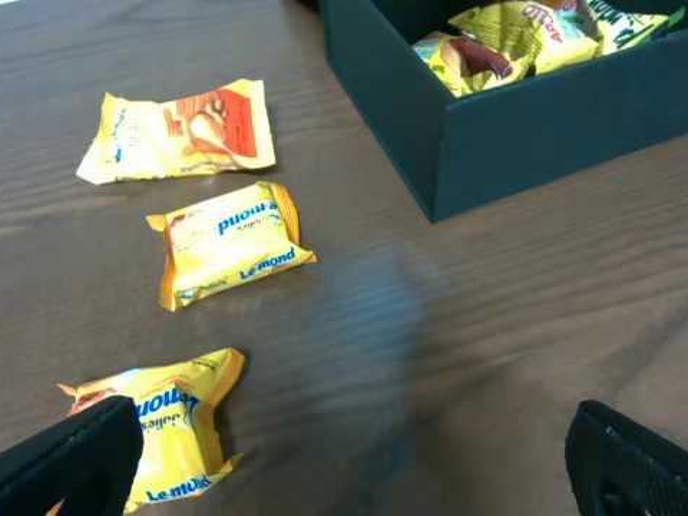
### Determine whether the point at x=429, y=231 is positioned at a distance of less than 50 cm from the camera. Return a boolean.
true

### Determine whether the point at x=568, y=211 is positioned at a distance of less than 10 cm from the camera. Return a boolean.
false

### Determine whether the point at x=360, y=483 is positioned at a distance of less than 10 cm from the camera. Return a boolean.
false

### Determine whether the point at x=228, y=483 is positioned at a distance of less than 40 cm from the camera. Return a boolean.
true

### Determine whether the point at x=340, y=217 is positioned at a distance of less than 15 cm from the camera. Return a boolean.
false

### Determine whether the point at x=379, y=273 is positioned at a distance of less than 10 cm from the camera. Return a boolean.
false

